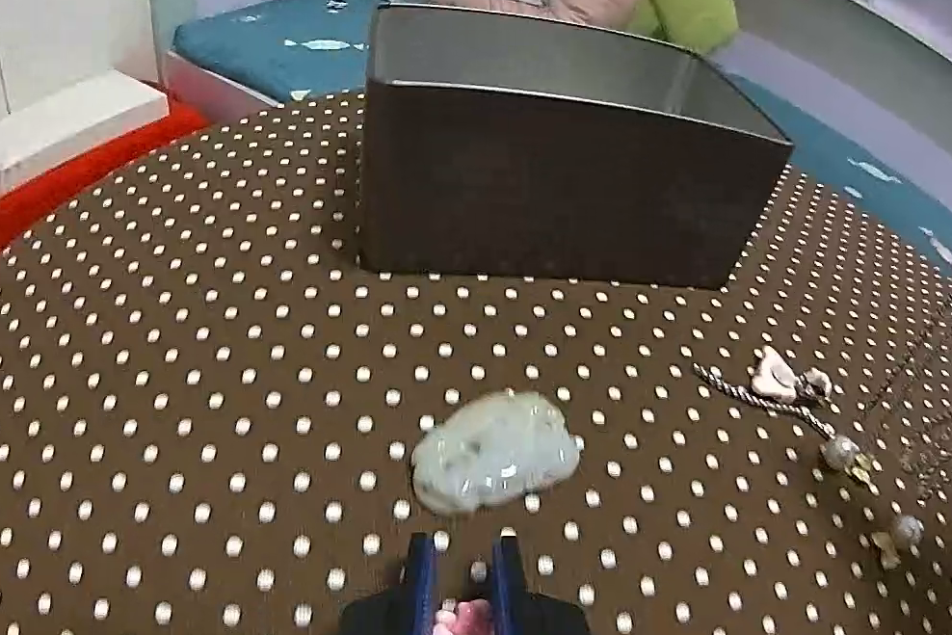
**Question:** Please state which is bigger in real life, the white charm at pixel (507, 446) or the dark box at pixel (522, 145).
**Answer:** the dark box

**Question:** Hey, how would you shift the dark box at pixel (522, 145) so it ends up where the white charm at pixel (507, 446) is? Use the camera's left/right, up/down and forward/back. A rough figure will do.
**Answer:** left: 1 centimeter; down: 9 centimeters; back: 1 centimeter

